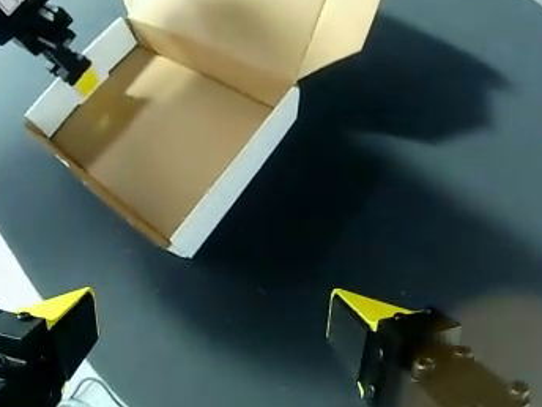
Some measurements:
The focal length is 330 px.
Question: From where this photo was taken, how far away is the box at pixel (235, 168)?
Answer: approximately 8.4 inches

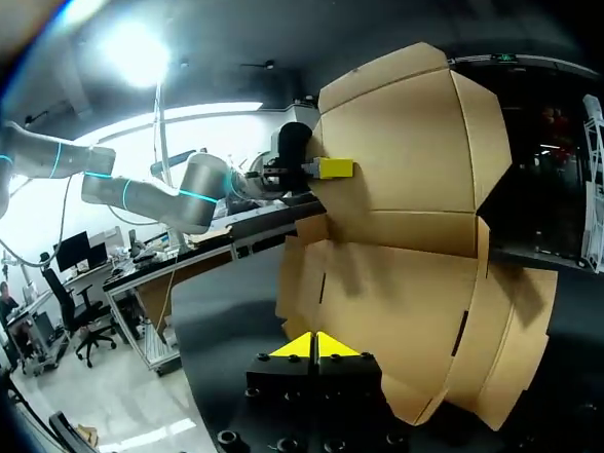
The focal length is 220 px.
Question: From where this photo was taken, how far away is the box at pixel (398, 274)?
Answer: approximately 8.2 inches

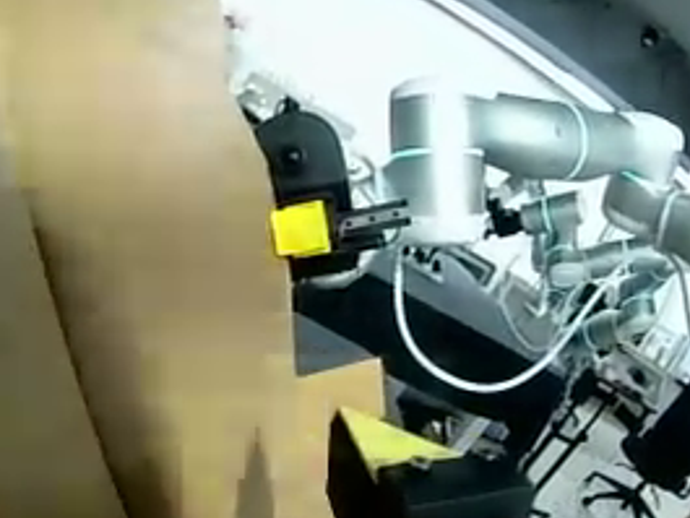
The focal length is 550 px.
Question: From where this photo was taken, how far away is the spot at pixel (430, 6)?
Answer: approximately 184.5 inches

